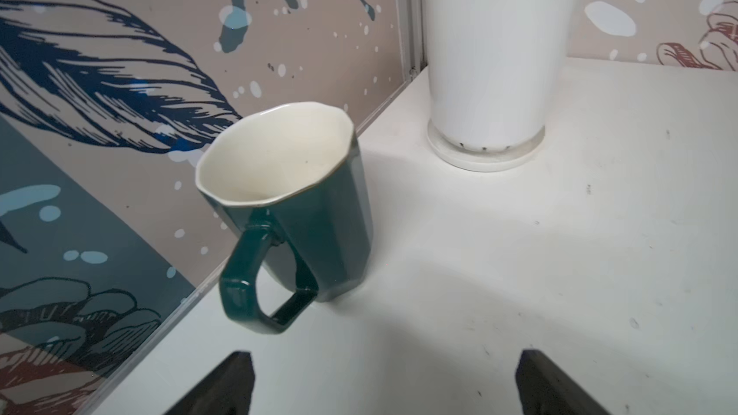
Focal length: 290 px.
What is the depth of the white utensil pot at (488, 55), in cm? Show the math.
Real size: about 11.0 cm
Edges: (426, 56), (565, 56)
Size in the image = 565 - 426 = 139 px
Depth = focal length * real size / size in the image = 290 * 11.0 / 139 = 22.9 cm
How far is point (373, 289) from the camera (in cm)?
21.4
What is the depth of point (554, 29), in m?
0.209
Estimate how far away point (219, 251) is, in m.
0.288
